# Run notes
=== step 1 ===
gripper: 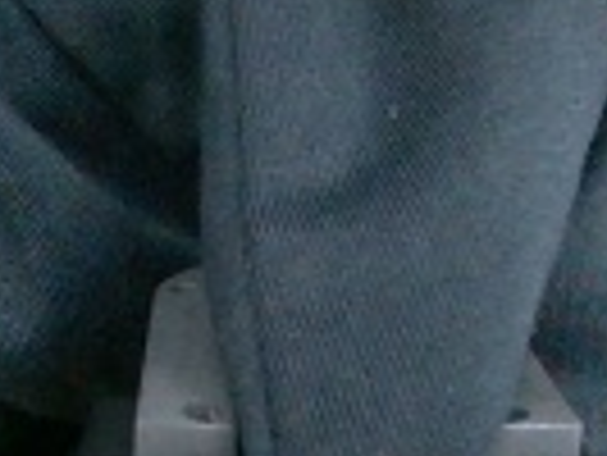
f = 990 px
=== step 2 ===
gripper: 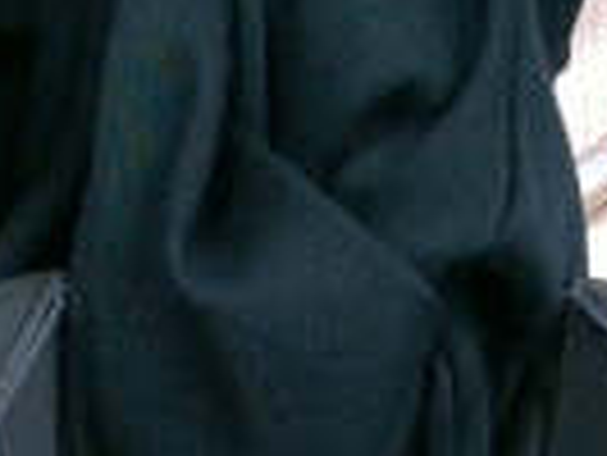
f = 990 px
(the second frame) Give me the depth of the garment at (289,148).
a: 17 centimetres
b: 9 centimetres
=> b
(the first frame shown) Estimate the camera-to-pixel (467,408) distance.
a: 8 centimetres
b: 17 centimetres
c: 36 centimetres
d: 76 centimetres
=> a
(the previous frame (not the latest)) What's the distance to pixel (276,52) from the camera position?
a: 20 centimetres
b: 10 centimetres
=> b
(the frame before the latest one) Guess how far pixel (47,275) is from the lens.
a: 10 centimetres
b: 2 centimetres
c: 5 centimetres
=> a
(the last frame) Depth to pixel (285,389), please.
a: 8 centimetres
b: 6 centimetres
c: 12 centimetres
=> a
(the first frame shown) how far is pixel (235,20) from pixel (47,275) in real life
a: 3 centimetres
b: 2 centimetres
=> a
